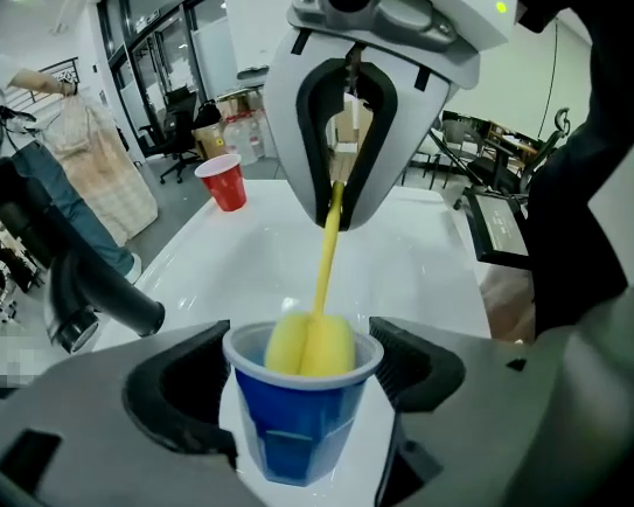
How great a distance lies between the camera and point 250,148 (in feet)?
5.374

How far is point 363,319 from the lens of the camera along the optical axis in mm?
181

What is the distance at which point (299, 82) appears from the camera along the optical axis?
2.68 inches

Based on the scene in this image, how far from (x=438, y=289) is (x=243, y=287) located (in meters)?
0.228

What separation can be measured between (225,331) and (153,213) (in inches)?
77.61

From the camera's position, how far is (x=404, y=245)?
0.751ft

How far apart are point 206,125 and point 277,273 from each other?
87.65 inches

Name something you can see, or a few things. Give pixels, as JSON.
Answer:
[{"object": "small blue cup", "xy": [301, 415]}]

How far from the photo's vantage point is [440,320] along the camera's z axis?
161 mm

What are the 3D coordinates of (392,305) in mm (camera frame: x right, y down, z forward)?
(82, 57, 184)

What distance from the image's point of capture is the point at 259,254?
0.231 meters

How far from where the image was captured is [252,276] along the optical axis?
21.2 centimetres

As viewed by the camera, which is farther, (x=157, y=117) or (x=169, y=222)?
(x=157, y=117)

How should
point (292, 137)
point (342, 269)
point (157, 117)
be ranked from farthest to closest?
point (157, 117)
point (342, 269)
point (292, 137)

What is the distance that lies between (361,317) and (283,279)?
0.328 feet

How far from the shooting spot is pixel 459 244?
21.4 centimetres

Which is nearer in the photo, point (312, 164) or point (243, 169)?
point (312, 164)

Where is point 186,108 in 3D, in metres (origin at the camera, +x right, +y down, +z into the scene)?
(-1.545, -1.732, 1.364)
